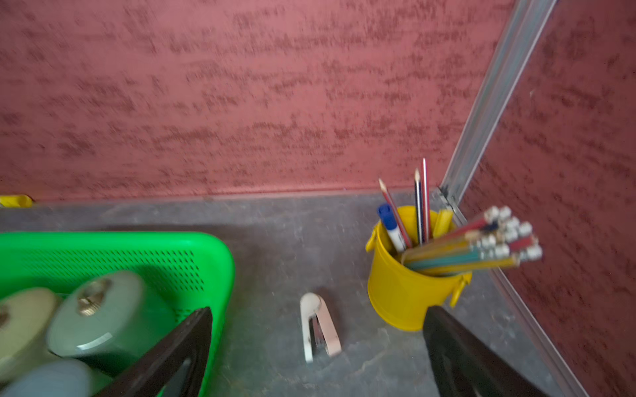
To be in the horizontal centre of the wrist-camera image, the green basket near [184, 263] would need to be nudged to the right.
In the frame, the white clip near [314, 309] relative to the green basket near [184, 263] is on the right.
